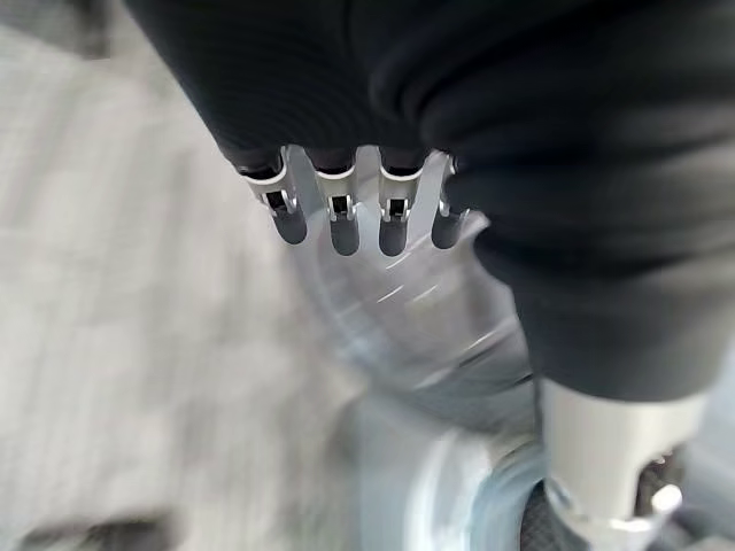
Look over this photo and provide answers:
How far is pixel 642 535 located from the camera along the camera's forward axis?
0.230 feet

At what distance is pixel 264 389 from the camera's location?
0.640 metres

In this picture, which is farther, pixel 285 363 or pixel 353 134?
pixel 285 363

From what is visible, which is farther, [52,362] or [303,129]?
[52,362]

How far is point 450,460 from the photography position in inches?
18.30

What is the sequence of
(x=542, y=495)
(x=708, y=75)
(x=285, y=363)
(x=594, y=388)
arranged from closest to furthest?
(x=708, y=75) → (x=594, y=388) → (x=542, y=495) → (x=285, y=363)

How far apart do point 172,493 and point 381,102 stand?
62.9cm

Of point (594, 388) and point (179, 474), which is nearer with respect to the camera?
point (594, 388)

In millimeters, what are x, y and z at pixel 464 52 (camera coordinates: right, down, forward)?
(12, -32, 48)

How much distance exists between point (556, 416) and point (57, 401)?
624 mm

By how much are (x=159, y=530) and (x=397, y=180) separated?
60.6 cm

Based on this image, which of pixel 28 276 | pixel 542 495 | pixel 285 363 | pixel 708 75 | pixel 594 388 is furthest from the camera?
pixel 285 363

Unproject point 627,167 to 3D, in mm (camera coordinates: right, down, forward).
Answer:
(32, -17, 46)

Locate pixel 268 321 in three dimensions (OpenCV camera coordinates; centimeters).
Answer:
(-20.4, 4.9, 68.4)

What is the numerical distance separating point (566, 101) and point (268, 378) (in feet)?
2.184

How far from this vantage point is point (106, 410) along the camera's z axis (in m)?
0.505

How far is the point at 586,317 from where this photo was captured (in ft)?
0.196

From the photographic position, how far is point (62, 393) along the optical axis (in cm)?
48.4

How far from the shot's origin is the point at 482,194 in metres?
0.064

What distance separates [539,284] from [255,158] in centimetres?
8.6

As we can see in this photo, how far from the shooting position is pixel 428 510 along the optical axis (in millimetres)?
473

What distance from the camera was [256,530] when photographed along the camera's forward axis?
1.859 ft

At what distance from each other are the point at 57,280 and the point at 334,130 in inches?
24.65
